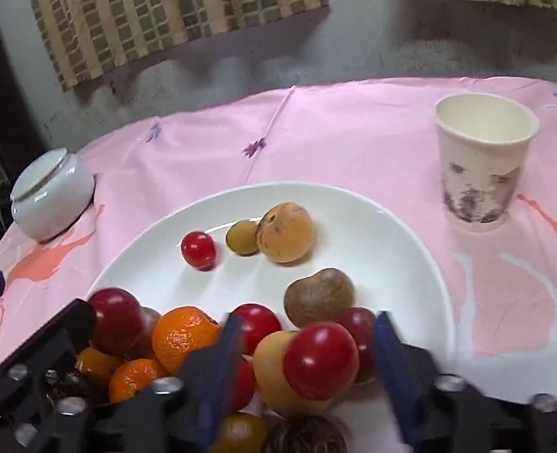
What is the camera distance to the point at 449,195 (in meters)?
0.21

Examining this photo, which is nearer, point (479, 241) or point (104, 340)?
point (104, 340)

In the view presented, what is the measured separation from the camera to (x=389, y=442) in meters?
0.12

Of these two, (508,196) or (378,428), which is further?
(508,196)

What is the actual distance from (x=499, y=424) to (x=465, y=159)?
0.16 meters

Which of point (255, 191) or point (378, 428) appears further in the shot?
point (255, 191)

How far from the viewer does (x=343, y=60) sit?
814 millimetres

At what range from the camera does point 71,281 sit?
0.30 m

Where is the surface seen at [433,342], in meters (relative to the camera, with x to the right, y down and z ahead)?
(0.077, 0.058, 0.148)

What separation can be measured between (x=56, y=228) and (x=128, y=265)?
217mm

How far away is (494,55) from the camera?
66.8 centimetres

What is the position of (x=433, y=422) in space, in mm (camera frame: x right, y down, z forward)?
(35, 46, 62)

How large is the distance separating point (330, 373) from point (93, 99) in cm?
129.1

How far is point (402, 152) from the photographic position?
29.5cm

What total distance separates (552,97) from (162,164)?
0.51m

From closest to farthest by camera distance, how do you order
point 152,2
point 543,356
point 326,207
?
point 543,356 < point 326,207 < point 152,2

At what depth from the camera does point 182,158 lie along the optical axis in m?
0.41

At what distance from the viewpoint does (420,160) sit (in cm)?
28.1

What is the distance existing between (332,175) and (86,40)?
955 mm

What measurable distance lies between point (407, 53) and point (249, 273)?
2.592 feet

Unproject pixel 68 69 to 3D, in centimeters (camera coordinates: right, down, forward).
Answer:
(-74.4, -54.5, 90.5)

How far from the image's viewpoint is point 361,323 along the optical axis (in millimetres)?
152

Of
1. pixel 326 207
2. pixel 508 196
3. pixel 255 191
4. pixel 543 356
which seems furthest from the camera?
pixel 255 191
